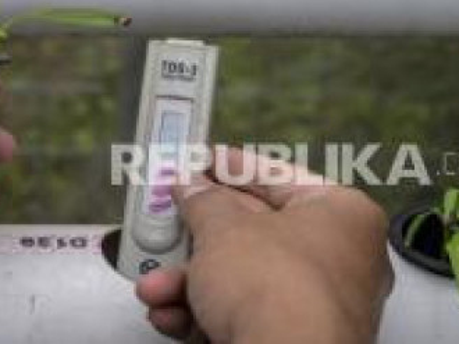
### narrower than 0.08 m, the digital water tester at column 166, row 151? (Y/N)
Y

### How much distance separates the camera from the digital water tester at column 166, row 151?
850 mm

